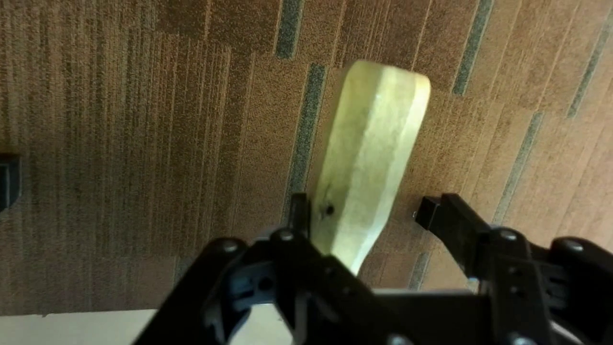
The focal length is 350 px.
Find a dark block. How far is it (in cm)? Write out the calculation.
Pixel: (8, 180)
Edges: (10, 153), (10, 206)
Span in pixels = 206 − 153 = 53 px
Actual span ≈ 11.8 cm
Distance from the camera = focal length × actual span / span in pixels = 350 × 11.8 / 53 = 77.9 cm
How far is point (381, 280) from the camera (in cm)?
135.9
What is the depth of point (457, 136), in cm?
124.6
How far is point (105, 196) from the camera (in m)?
0.90
